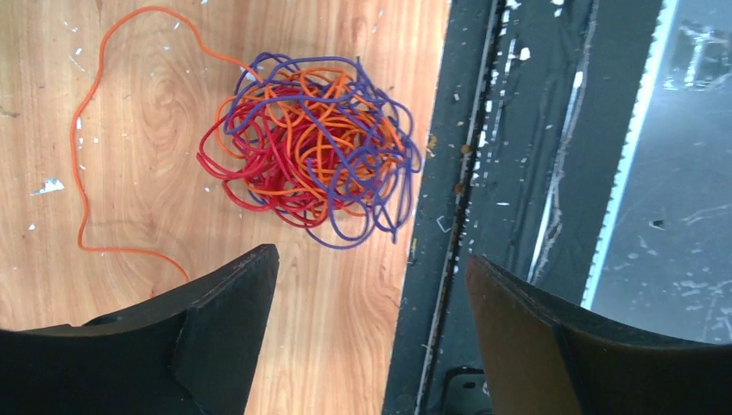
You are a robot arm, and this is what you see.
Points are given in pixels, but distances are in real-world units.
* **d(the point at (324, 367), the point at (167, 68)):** 9 inches
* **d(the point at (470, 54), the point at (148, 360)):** 10 inches
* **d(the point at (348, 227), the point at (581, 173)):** 7 inches
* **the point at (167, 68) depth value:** 8 inches
